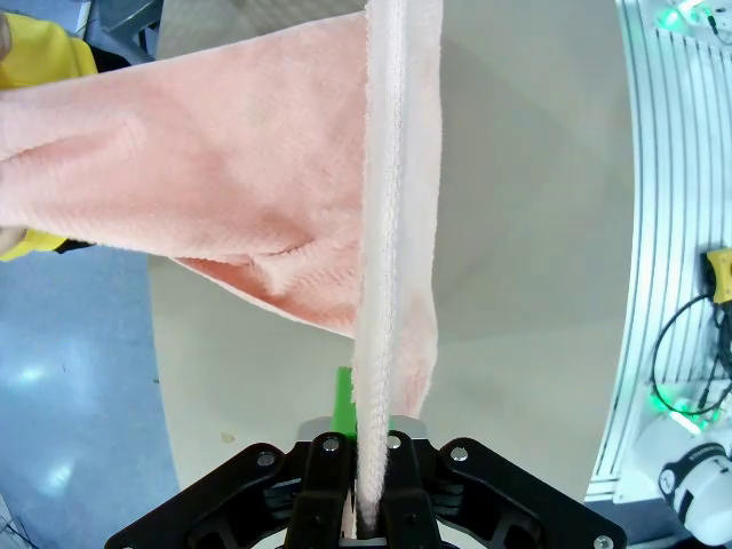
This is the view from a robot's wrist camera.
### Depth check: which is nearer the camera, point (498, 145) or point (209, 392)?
point (498, 145)

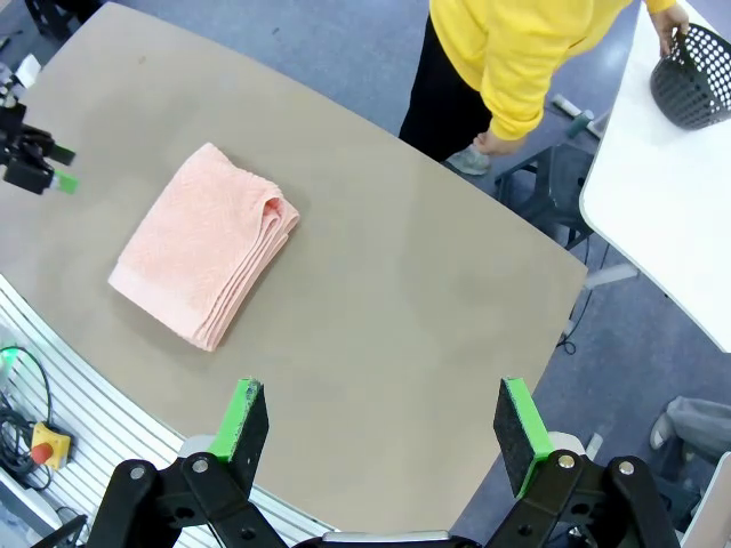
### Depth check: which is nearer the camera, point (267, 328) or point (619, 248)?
point (267, 328)

